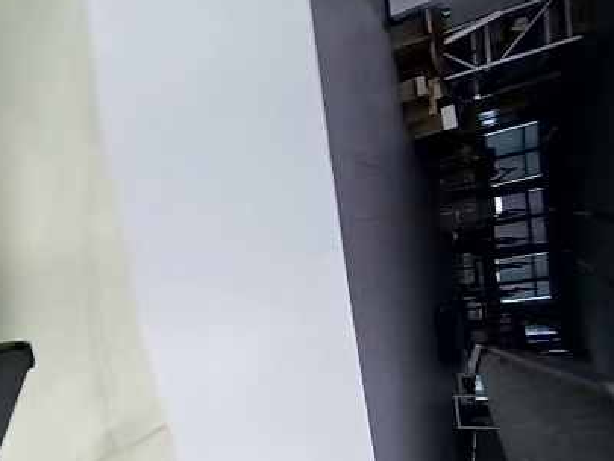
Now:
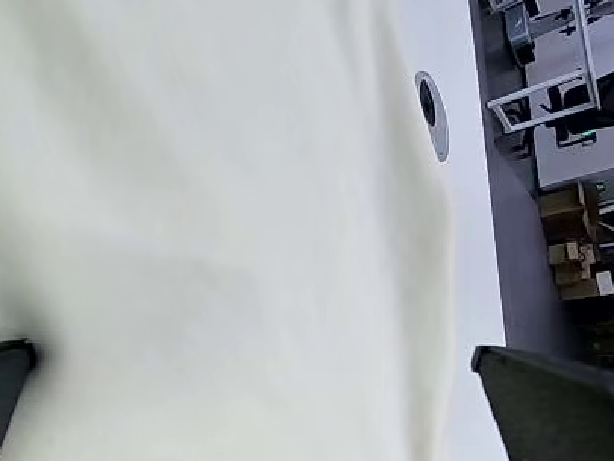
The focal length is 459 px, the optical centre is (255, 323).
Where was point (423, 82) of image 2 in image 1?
out of view
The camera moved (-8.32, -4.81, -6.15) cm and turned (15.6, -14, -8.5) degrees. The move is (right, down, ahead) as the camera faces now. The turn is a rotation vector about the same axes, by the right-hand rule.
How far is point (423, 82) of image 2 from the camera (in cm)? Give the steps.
Match in image 1: out of view, so can't triangulate
Depth by eye ≈ 29.1 cm
